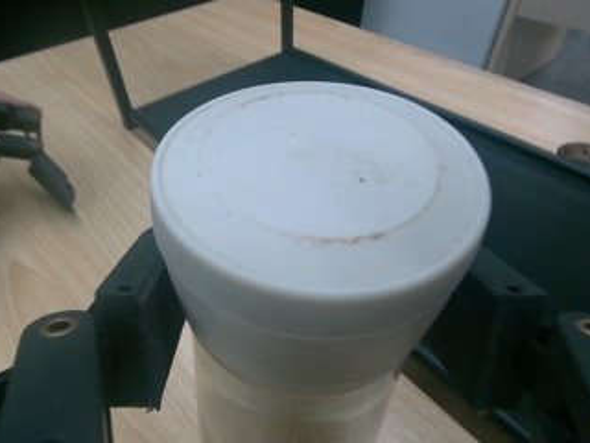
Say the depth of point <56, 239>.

About 0.233 m

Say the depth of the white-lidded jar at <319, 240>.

About 0.060 m

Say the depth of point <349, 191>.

About 0.067 m

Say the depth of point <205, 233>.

About 0.060 m

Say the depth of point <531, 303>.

About 0.076 m

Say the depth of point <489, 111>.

About 0.337 m

